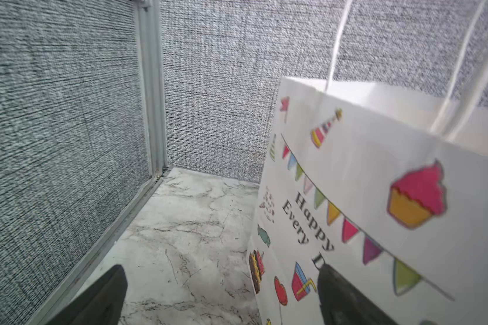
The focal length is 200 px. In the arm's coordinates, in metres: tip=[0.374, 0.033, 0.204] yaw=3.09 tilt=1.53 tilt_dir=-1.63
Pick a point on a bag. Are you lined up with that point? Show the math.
Bag: at (370, 244)
Where the gripper would land, going straight down: below the picture
Error right in the picture ≈ 0.078 m
Error up in the picture ≈ 0.011 m
Picture right, in the arm's axes = (cos(yaw), sin(yaw)) = (cos(3.09), sin(3.09)) = (-0.999, 0.052)
Picture up, in the arm's axes = (-sin(yaw), cos(yaw)) = (-0.052, -0.999)
Move = error right × picture right + error up × picture up = 0.078 × (-0.999, 0.052) + 0.011 × (-0.052, -0.999) = (-0.078, -0.007) m
New position = tip + move = (0.374, 0.033) + (-0.078, -0.007) = (0.296, 0.026) m
Length of the move = √((-0.078)² + (-0.007)²) = 0.078 m
Lined up (within 0.02 m)? 0.078 ≥ 0.02, so no
